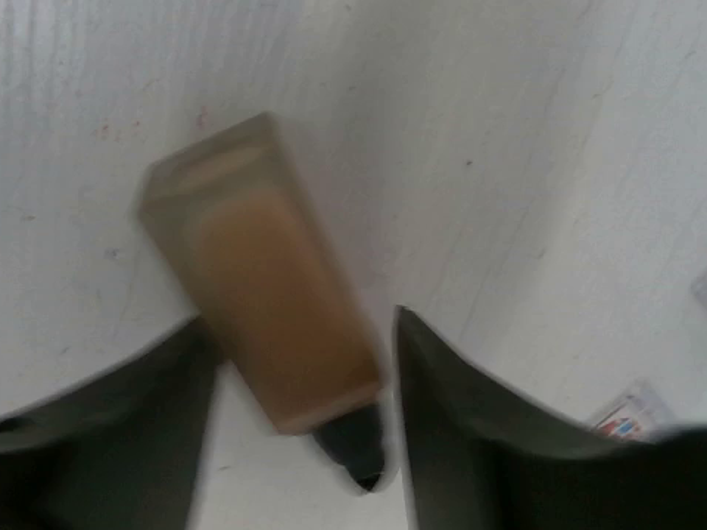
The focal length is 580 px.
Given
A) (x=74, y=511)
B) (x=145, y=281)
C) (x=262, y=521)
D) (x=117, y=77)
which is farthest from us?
(x=262, y=521)

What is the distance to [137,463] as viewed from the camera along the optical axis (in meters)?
0.080

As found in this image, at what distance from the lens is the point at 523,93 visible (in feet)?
0.474

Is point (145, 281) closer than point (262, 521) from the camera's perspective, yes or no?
Yes

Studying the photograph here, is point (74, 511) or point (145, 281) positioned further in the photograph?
point (145, 281)

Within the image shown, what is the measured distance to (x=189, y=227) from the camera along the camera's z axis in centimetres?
11.0

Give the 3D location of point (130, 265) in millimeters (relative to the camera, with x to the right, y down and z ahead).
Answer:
(-56, 0, 143)

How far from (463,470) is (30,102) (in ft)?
0.376

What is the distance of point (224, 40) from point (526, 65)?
0.073 metres

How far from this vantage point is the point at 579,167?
15.7 centimetres

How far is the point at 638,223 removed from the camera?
17.0cm

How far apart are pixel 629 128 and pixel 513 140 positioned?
0.033 meters

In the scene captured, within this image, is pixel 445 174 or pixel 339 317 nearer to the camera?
pixel 339 317

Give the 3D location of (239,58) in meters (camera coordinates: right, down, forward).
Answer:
(-0.025, -0.046, 0.127)

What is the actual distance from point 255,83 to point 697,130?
120 millimetres

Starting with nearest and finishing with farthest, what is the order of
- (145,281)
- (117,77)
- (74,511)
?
(74,511) → (117,77) → (145,281)

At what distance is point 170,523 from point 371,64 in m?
0.104

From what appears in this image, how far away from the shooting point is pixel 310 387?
132 millimetres

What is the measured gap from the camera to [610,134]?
0.508ft

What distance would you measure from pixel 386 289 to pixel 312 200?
0.034 metres

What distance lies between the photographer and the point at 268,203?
4.39 inches

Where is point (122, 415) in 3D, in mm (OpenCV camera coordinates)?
(-32, 21, 78)

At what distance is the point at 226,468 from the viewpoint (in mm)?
179
